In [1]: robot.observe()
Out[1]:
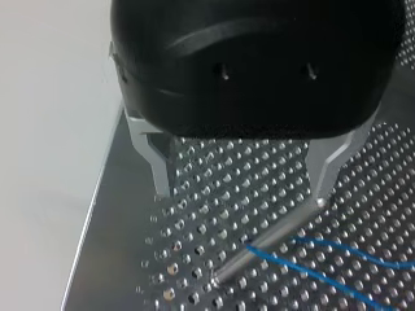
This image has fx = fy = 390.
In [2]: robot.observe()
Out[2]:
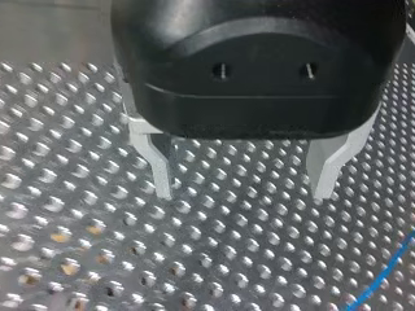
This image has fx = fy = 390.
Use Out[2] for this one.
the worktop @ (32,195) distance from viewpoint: 24 cm
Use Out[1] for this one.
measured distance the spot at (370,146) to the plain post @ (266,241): 29 cm
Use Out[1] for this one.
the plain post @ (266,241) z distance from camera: 25 cm
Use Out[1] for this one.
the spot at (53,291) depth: 28 cm
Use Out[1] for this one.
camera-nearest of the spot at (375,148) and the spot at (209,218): The spot at (209,218)
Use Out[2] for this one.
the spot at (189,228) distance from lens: 26 cm
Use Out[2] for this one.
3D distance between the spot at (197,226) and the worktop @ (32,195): 10 cm
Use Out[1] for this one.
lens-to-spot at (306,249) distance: 37 cm
